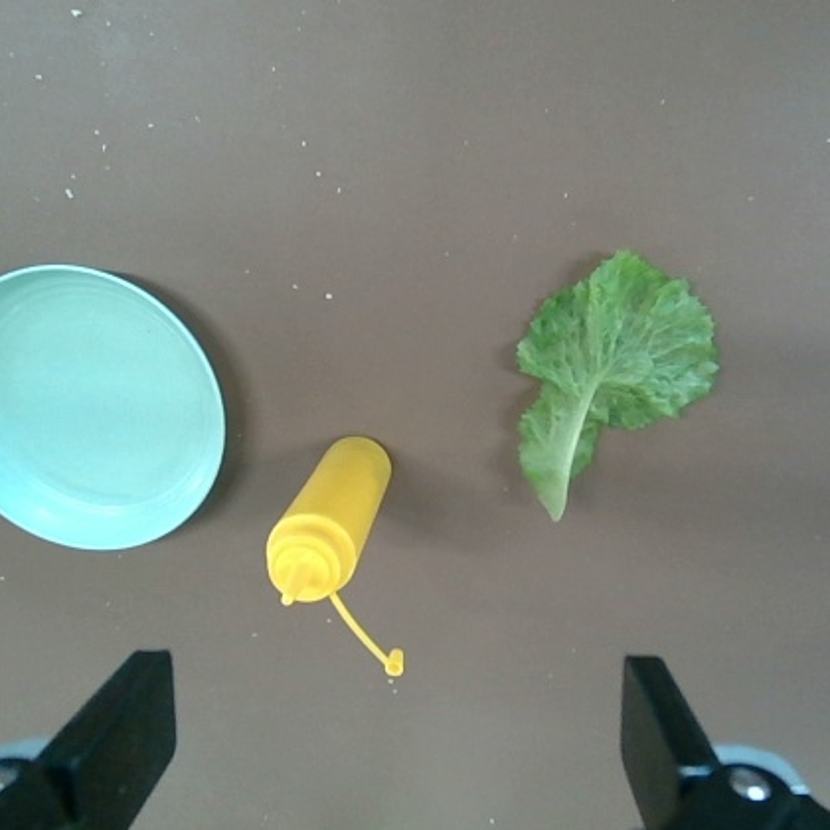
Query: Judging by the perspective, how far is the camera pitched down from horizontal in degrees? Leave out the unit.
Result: 71
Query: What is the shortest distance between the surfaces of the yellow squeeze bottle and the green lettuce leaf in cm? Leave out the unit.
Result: 8.4
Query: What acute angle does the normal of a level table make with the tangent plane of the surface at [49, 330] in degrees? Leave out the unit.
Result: 82
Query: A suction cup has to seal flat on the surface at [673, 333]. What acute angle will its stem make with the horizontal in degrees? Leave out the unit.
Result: 80
